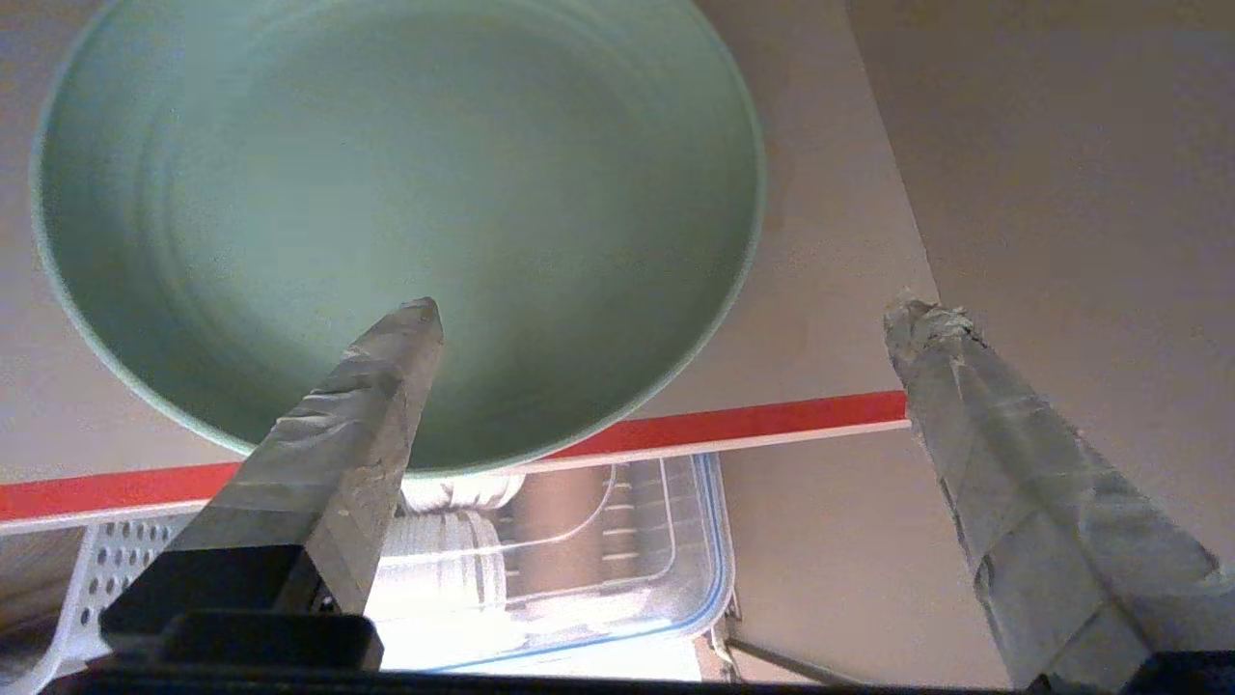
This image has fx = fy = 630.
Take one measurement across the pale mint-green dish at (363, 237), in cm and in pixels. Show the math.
Real span ≈ 18.9 cm
Opposite edges: (40, 237), (755, 237)
Span in the image = 755 - 40 = 715 px
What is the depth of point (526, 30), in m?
0.23
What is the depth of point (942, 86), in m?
0.20
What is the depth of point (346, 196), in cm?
20.5
